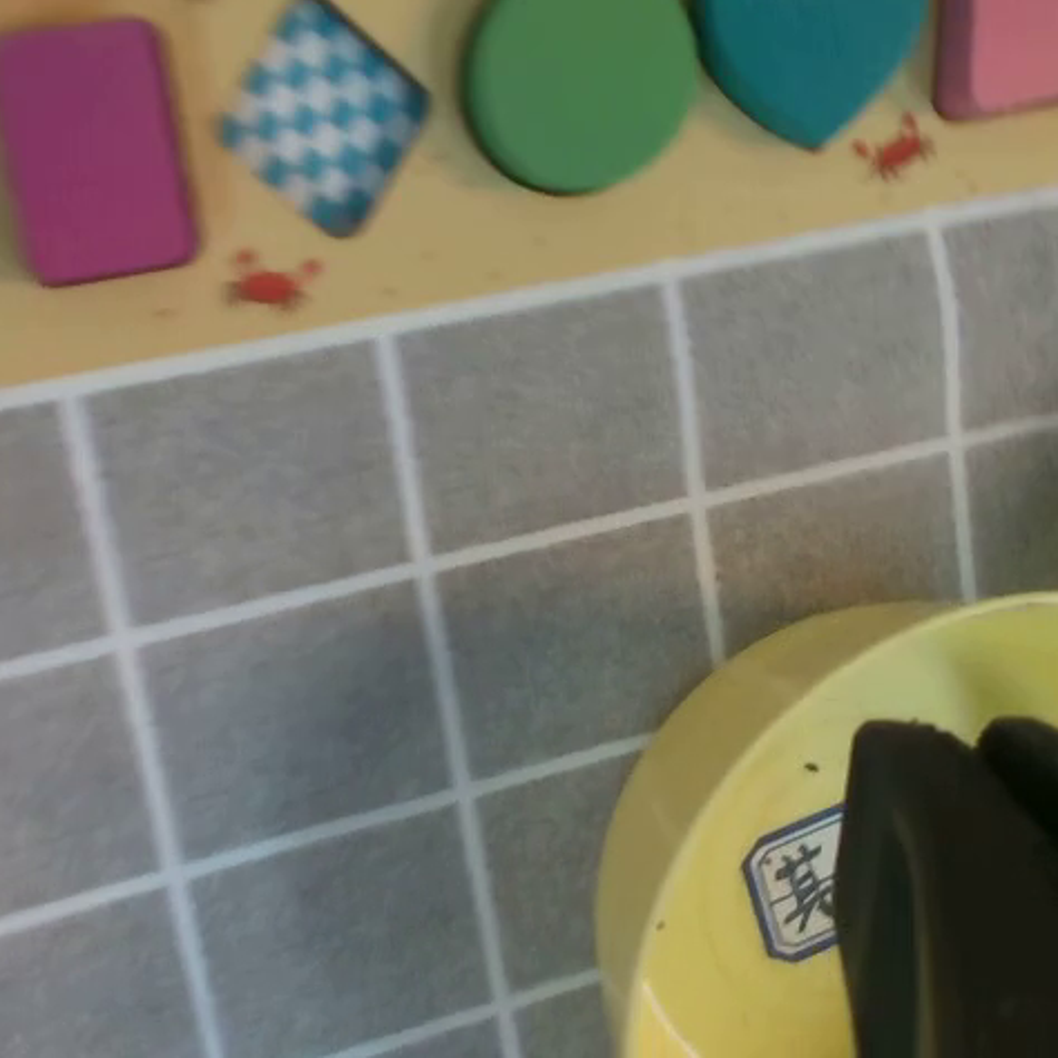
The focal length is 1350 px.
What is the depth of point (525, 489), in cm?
21.5
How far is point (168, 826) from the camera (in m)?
0.210
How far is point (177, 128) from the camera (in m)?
0.188
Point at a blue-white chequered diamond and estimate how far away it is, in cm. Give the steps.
Location: (324, 110)
Edges: (256, 58), (392, 173)
Size in pixels = sqrt((392 - 256)**2 + (173 - 58)**2) = 178 px
Actual size ~ 2.5 cm
Depth = focal length * actual size / size in pixels = 1350 * 2.5 / 178 = 19.0 cm
